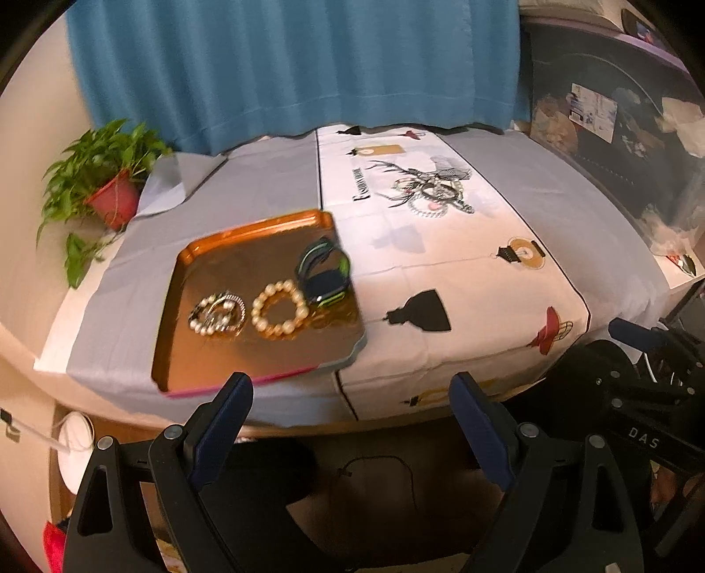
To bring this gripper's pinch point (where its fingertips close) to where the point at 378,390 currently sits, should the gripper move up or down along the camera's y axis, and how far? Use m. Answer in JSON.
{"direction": "down", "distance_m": 0.063}

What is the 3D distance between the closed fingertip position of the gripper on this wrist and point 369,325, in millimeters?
149

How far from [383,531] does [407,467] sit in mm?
195

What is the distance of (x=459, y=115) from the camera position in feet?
1.837

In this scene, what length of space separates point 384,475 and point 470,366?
518 mm

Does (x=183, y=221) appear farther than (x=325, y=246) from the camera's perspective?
Yes

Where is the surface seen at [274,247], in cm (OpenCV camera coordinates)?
(-10.9, -7.5, 37.3)

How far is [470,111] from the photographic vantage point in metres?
0.557

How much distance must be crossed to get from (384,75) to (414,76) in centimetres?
7.7

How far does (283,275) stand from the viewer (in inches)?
13.20

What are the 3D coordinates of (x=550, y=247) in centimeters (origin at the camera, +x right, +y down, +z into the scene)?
(29.9, -7.7, 32.2)

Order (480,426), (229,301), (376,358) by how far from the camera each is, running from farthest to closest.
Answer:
(229,301), (376,358), (480,426)

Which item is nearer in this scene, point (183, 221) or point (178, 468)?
point (178, 468)

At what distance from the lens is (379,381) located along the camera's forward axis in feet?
0.867

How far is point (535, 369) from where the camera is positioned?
306 mm

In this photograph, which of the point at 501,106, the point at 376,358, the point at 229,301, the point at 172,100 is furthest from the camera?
the point at 501,106

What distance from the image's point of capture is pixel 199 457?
0.061 metres

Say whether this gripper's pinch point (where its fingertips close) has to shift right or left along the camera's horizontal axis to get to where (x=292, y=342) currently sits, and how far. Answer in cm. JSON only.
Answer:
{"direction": "left", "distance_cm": 6.0}

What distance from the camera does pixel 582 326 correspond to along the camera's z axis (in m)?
0.251

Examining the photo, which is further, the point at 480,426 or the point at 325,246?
the point at 325,246

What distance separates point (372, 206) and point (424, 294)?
0.190 meters

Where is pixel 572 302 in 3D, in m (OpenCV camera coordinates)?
(0.283, 0.004, 0.262)

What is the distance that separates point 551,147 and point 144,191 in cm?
114.7

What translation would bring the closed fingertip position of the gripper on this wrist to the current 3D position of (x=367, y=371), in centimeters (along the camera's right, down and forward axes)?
(1.7, 3.6, 12.7)

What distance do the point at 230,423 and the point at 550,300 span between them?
0.346 metres

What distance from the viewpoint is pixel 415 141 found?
586 millimetres

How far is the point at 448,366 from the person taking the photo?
261 mm
